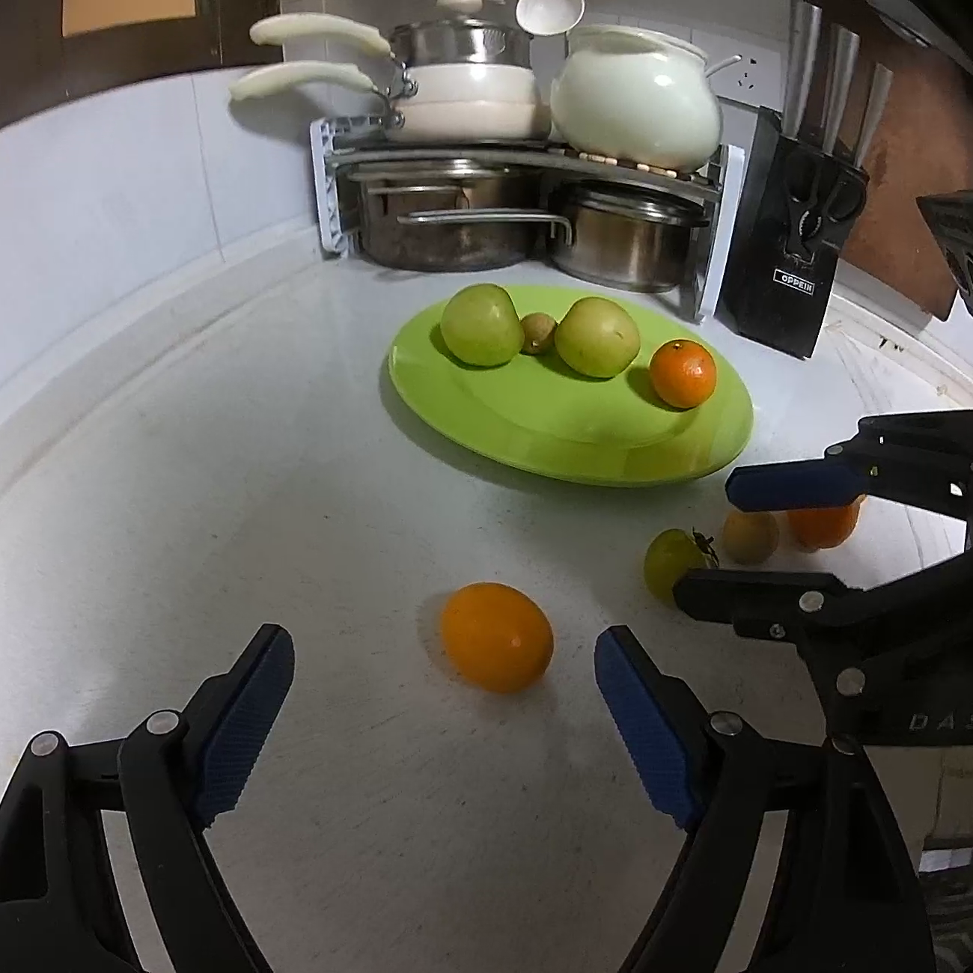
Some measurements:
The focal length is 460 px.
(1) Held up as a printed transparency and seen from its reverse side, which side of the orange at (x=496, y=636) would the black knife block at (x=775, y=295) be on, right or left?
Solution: Left
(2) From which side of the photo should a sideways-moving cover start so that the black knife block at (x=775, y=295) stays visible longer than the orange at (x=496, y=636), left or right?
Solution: Left
